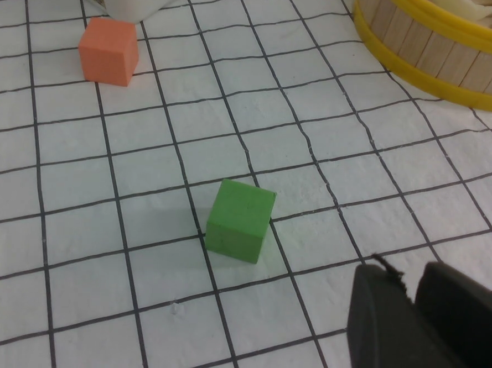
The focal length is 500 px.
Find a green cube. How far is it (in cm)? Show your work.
Position in the image: (239, 217)
Endpoints: (228, 255), (249, 185)
Apparent size = sqrt((249 - 228)**2 + (255 - 185)**2) = 73 px
Real size ~ 4.5 cm
Depth = focal length * real size / apparent size = 500 * 4.5 / 73 = 30.8 cm
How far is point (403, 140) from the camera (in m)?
0.37
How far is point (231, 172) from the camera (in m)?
0.35
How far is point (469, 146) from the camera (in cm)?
37.3
